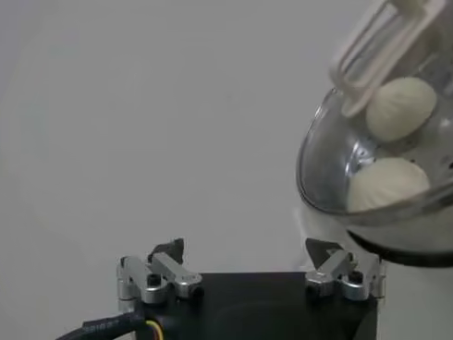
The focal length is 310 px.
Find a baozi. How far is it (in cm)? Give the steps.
Position in the image: (402, 104)
Edge pixels: (379, 88), (418, 127)
Size in pixels = sqrt((418 - 379)^2 + (127 - 88)^2) = 55 px
Actual size: about 5.9 cm
Depth = focal length * actual size / size in pixels = 310 * 5.9 / 55 = 33.3 cm
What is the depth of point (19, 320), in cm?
63.8
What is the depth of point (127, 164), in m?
0.576
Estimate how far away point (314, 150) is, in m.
0.380
